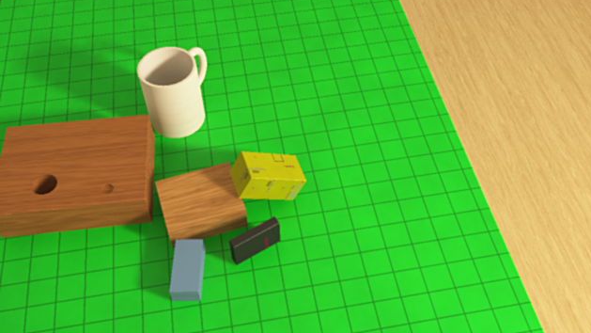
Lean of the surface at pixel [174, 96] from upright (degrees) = 0
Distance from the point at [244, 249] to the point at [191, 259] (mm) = 61
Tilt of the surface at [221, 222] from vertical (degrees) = 1
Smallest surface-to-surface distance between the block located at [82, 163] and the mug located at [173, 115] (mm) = 8
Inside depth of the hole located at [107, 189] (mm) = 3
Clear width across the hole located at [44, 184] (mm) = 30
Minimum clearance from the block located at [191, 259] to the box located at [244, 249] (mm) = 32
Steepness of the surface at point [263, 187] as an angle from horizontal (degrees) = 90
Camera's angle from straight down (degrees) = 37
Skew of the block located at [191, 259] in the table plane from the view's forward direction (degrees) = 0
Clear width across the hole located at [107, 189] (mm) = 14
